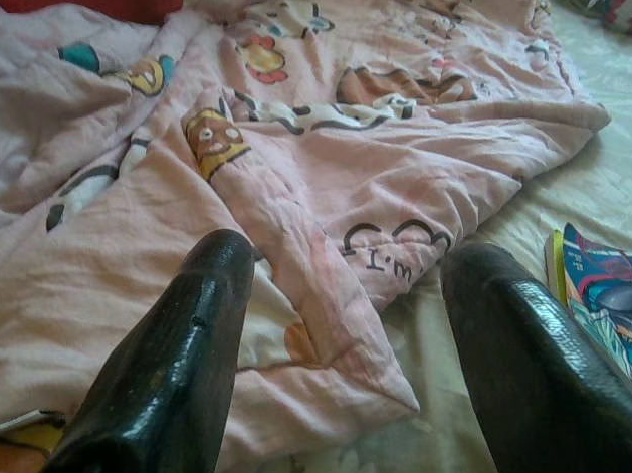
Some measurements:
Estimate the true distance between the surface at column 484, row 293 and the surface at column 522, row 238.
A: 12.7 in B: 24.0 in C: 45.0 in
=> A
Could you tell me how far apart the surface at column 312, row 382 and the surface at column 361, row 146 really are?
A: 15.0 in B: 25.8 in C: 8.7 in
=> C
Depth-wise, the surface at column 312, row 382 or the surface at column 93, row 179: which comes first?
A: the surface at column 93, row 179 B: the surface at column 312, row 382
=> B
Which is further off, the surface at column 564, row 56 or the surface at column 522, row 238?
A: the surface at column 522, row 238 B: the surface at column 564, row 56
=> B
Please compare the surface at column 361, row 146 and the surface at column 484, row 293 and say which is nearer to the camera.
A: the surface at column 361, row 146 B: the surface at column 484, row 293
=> B
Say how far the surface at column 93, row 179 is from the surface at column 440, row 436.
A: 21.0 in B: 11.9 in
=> B
